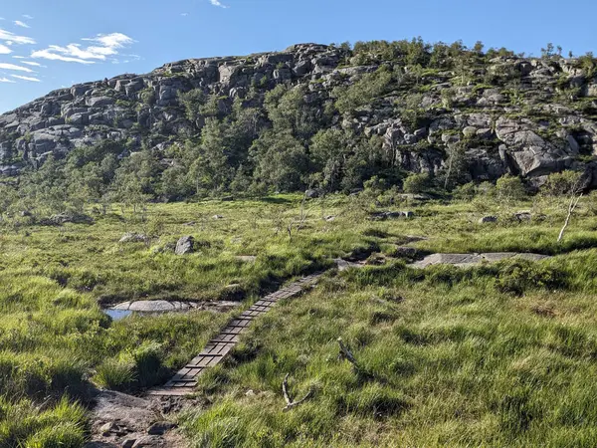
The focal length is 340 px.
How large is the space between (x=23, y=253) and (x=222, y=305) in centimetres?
1692

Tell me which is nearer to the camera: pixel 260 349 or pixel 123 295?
pixel 260 349

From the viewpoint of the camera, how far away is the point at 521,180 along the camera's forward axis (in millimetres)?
72750

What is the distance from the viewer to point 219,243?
20062 millimetres

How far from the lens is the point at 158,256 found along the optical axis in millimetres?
16625

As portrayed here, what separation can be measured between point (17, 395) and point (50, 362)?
73cm

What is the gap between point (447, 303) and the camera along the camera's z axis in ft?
34.8

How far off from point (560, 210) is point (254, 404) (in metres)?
30.8

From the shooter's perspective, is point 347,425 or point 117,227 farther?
point 117,227

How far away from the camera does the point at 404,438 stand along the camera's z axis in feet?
15.9

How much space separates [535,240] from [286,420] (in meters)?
16.1

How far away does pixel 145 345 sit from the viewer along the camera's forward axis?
25.1ft

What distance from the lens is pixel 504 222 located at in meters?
23.0

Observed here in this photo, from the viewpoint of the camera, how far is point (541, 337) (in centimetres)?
770

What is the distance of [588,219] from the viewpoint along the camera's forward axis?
22.3 meters

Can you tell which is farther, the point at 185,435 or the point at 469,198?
the point at 469,198

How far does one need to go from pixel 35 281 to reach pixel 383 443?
13480 mm

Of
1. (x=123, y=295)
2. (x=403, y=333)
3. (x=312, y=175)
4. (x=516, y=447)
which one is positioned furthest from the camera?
(x=312, y=175)

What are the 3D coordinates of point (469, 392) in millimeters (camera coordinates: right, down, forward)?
(2948, 2913, 5902)

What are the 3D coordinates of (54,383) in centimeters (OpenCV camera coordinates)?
(-421, 275, 588)

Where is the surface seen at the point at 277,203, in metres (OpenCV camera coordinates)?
(-4.29, -4.09, 68.50)

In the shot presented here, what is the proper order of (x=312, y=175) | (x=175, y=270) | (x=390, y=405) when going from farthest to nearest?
(x=312, y=175)
(x=175, y=270)
(x=390, y=405)

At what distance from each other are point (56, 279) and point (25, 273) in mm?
1983
